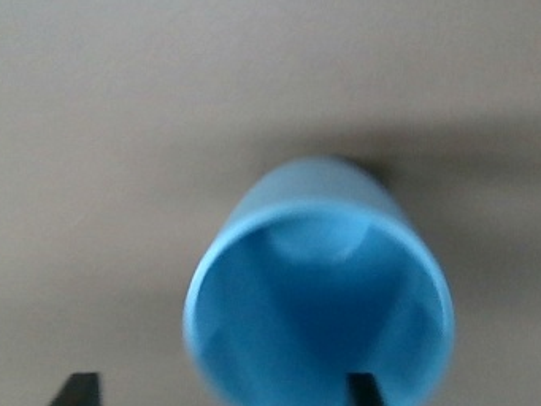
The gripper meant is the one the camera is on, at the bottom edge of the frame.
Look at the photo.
The left/right displacement of the blue cup @ column 316, row 287 relative to the tool tip is 3.4cm right.
Along the gripper's pointing direction, the blue cup @ column 316, row 287 lies ahead of the fingertips by 9.8cm.
